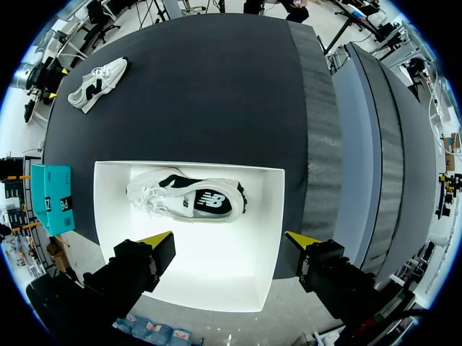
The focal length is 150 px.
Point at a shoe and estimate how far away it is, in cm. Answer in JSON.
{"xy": [162, 192], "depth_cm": 28.8}
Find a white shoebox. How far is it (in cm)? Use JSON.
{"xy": [220, 270], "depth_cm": 36.6}
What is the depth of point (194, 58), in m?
0.362
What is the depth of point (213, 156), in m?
0.365
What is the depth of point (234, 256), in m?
0.365
